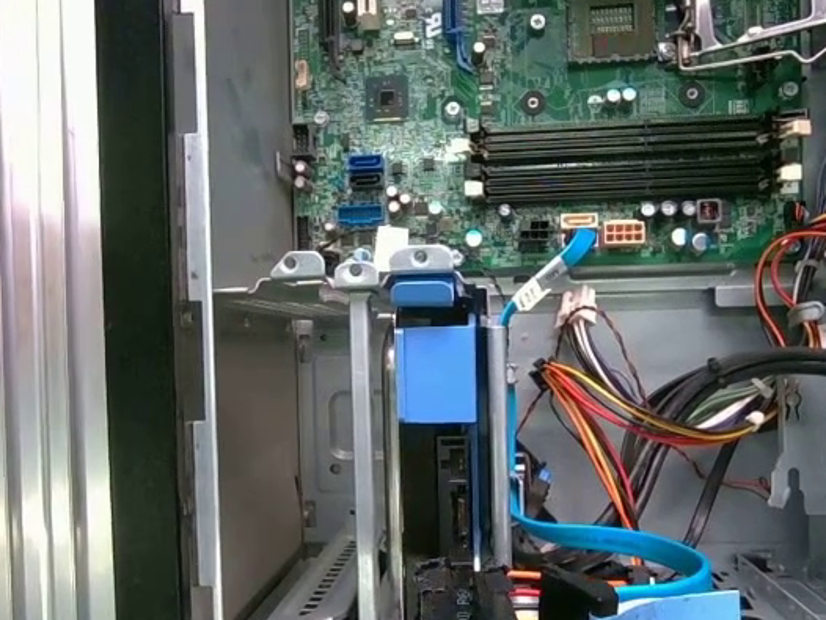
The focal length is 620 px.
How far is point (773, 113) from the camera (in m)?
0.28
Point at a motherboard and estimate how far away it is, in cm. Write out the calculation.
Location: (490, 115)
Endpoints: (294, 124), (807, 124)
Apparent span = 807 - 294 = 513 px
True span ~ 23.8 cm
Distance = focal length * true span / apparent span = 620 * 23.8 / 513 = 28.8 cm
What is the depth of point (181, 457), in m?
0.16
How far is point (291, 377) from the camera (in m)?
0.32
